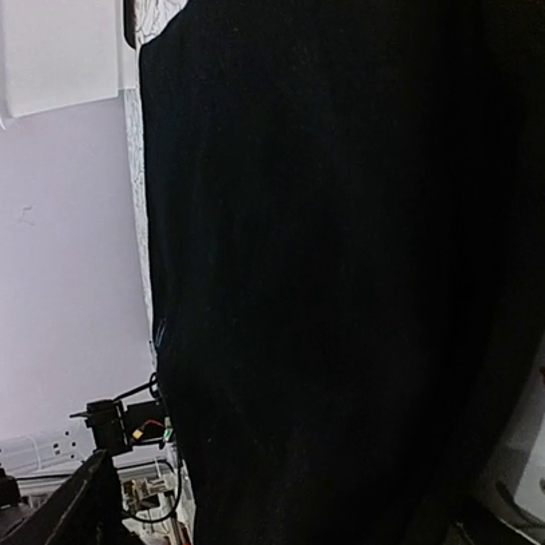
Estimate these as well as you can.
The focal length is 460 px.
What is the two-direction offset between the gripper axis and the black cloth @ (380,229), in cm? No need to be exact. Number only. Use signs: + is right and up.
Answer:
2, 6
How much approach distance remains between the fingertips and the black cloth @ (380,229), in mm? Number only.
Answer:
6
